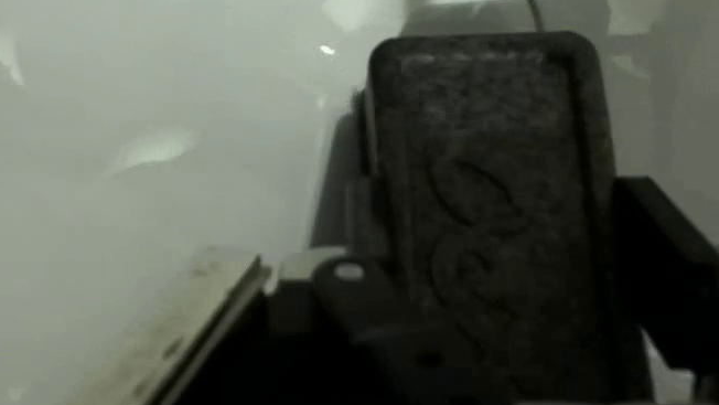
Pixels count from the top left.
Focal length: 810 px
1. depth of the point at 546,132
[cm]
16.5 centimetres from the camera.
2. depth of the point at 414,178
[cm]
15.7 centimetres from the camera.
3. depth of the point at 593,351
[cm]
15.2 centimetres from the camera.
4. depth of the eraser at 481,136
[cm]
16.3 centimetres from the camera.
